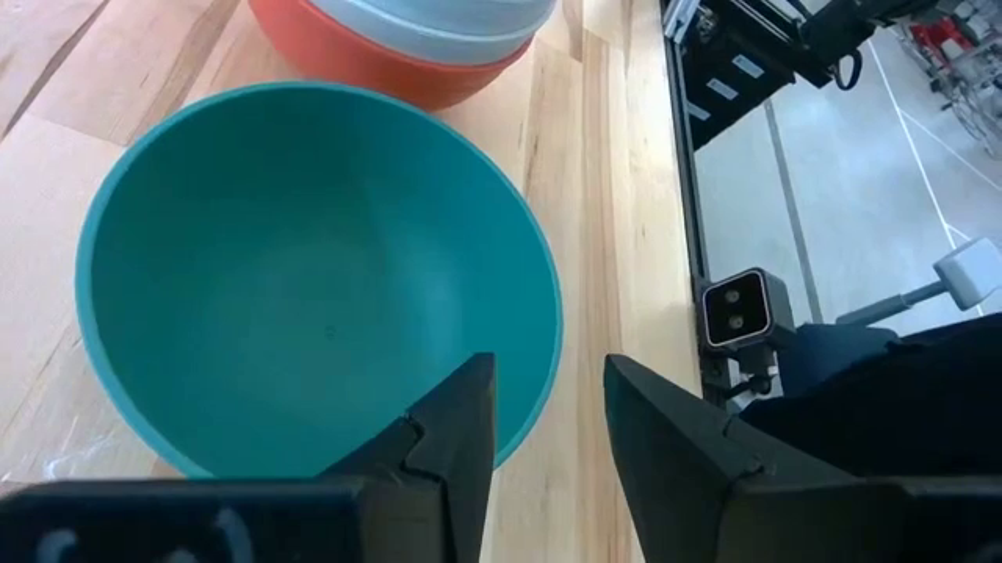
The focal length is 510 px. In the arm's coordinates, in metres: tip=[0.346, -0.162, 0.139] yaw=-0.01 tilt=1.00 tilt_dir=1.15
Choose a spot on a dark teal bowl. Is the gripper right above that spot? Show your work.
Dark teal bowl: at (298, 266)
Going straight down, the gripper lands at: (361, 471)
Offset right in the image ≈ -0.043 m
Offset up in the image ≈ 0.078 m
Image right, in the arm's axes = (cos(yaw), sin(yaw)) = (cos(-0.01), sin(-0.01)) = (1.000, -0.010)
Image up, in the arm's axes = (-sin(yaw), cos(yaw)) = (0.010, 1.000)
Move = offset right × image right + offset up × image up = -0.043 × (1.000, -0.010) + 0.078 × (0.010, 1.000) = (-0.042, 0.078) m
Target = tip + move = (0.346, -0.162) + (-0.042, 0.078) = (0.304, -0.084) m
Distance to move = √((-0.042)² + 0.078²) = 0.089 m
Lined up (within 0.02 m)? 0.089 ≥ 0.02, so no
